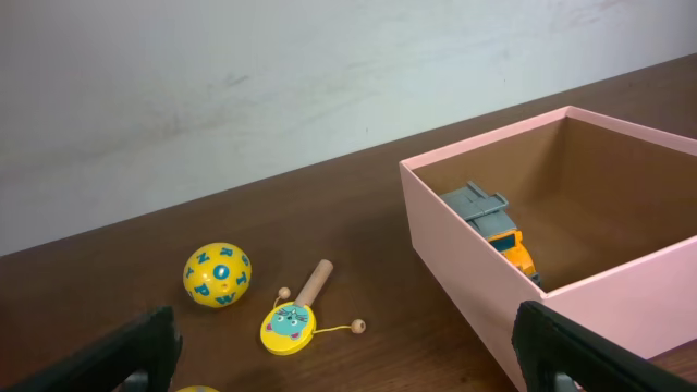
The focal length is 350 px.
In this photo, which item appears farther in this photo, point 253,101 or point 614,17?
point 614,17

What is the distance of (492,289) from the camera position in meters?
0.22

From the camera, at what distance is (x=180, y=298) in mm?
390

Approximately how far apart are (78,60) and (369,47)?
41.9 cm

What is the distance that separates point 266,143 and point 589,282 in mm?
512

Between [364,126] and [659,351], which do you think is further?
[364,126]

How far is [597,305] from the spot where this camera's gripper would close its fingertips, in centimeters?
15.7

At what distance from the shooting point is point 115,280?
0.45 metres

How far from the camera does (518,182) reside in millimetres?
374

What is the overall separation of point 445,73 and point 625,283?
0.50m

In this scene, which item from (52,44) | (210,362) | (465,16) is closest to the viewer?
(210,362)

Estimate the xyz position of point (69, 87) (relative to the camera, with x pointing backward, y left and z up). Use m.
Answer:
(-0.501, 0.402, 0.157)

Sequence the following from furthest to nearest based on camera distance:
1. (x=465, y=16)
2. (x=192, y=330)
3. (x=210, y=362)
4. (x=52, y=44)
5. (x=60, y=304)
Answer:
(x=465, y=16) > (x=52, y=44) > (x=60, y=304) > (x=192, y=330) > (x=210, y=362)

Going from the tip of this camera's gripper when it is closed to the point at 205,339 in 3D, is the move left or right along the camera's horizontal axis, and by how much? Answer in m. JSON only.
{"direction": "left", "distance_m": 0.135}

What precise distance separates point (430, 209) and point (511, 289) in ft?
0.33

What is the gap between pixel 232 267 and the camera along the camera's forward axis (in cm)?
33.6

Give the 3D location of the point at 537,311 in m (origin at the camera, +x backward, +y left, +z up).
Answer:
(-0.085, -0.046, -0.028)

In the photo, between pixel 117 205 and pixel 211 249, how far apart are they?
0.36 meters

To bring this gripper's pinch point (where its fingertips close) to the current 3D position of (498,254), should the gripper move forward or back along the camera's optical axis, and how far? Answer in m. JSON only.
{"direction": "forward", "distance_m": 0.105}

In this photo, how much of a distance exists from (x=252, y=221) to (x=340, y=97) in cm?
24.8

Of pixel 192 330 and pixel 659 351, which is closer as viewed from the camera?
pixel 659 351

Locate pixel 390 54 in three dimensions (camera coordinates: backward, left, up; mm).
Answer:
(-572, -66, 231)

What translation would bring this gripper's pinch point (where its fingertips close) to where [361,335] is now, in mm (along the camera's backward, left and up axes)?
(-201, -11, -83)

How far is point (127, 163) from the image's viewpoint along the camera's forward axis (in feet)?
1.85

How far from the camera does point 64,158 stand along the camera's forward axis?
540 mm

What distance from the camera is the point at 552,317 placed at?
80 millimetres

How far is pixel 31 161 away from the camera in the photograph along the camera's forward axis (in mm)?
533
